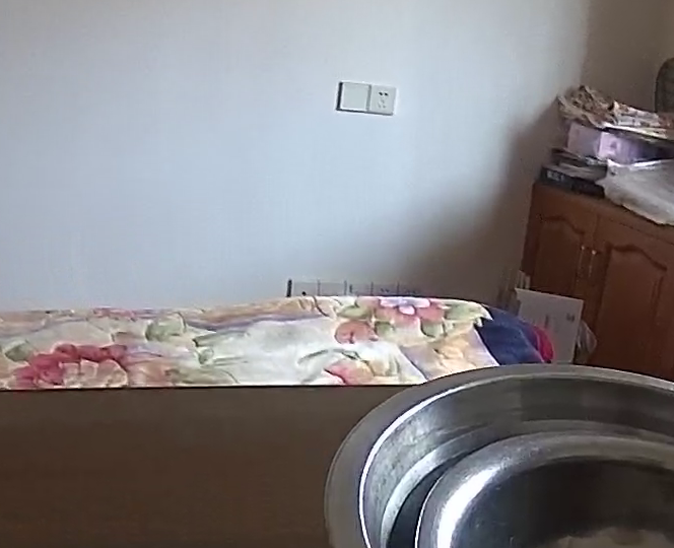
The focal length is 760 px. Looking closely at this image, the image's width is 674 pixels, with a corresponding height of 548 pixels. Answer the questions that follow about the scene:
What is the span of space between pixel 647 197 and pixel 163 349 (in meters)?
1.269

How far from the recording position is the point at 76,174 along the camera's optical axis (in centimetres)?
205.5

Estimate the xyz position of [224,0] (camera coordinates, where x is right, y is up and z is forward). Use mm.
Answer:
(-331, 780, 2038)

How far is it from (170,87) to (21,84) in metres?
0.424

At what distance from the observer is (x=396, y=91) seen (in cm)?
222.4

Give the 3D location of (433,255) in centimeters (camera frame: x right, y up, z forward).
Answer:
(30.2, 6.0, 238.2)

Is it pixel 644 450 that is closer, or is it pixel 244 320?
pixel 644 450

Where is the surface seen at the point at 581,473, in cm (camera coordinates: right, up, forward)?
(7.0, -5.6, 20.3)

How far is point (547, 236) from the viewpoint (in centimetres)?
229.9

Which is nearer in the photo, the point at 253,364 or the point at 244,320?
the point at 253,364

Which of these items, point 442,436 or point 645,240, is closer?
point 442,436

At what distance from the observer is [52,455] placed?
40.0 cm

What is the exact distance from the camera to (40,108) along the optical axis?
1.984 meters

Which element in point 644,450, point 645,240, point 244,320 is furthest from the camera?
point 645,240

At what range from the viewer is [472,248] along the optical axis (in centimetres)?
240.3

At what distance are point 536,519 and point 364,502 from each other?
64 mm

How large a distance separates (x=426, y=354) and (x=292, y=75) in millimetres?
1097

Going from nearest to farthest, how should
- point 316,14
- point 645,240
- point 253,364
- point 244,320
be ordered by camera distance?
point 253,364, point 244,320, point 645,240, point 316,14

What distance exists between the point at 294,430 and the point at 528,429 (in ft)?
0.857

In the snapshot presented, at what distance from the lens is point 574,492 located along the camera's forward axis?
20.1 centimetres

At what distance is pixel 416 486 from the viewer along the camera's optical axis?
7.31 inches

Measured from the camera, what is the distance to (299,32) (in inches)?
83.22

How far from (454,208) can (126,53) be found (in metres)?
1.100
